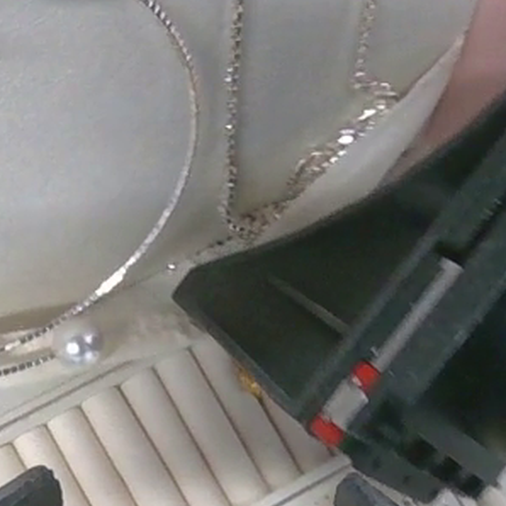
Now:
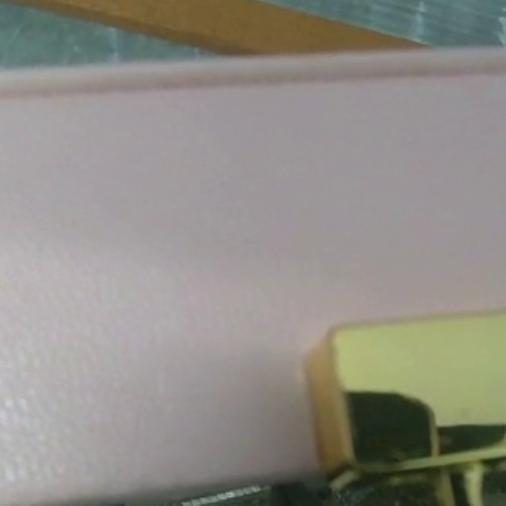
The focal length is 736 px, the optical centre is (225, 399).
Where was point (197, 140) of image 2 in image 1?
out of view
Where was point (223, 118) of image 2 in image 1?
out of view
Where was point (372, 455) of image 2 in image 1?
moved
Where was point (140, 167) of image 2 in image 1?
out of view
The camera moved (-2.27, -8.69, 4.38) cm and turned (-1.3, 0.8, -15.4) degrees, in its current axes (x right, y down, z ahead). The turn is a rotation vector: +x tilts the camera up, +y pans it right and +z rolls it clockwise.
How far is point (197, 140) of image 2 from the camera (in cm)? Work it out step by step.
Match in image 1: out of view, so can't triangulate
Estimated depth ≈ 9.2 cm
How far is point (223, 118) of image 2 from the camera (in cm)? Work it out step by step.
Match in image 1: out of view, so can't triangulate
Estimated depth ≈ 9.2 cm
